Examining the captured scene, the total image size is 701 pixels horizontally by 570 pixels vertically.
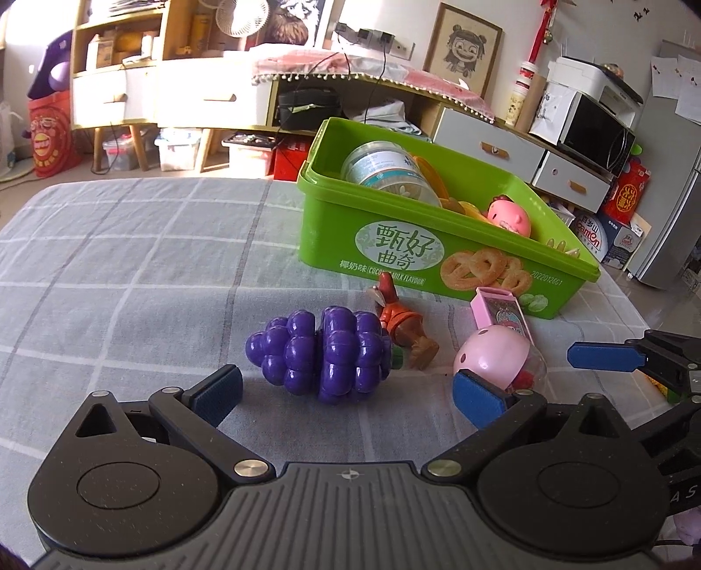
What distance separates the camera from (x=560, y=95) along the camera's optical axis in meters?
0.930

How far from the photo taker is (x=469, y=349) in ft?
0.530

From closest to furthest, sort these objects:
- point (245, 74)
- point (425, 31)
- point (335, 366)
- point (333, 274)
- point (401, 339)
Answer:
1. point (335, 366)
2. point (401, 339)
3. point (333, 274)
4. point (245, 74)
5. point (425, 31)

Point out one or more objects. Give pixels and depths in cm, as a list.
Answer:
- checked cloth (132,272): 18.6 cm
- pink capsule (500,358): 15.1 cm
- pink card box (502,311): 21.7 cm
- purple grape toy (322,358): 13.6 cm
- green bin (438,259): 21.8 cm

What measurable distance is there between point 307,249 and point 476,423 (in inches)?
6.08

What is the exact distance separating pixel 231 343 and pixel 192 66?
102.2 centimetres

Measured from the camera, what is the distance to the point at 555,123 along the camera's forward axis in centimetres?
98.0

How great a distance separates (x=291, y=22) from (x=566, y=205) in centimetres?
143.3

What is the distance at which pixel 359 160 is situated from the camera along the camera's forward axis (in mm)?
248

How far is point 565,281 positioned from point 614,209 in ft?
5.375

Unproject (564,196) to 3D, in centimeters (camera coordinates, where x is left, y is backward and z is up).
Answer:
(-94.9, -117.5, 44.3)

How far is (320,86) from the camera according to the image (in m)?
0.934

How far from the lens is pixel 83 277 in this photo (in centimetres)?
17.1

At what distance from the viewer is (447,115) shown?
945mm

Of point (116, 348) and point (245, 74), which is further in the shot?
point (245, 74)

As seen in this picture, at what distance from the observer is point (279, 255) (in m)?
0.230

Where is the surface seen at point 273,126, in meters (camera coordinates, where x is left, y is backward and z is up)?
(0.244, -0.930, 0.545)

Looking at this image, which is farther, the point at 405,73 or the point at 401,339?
the point at 405,73
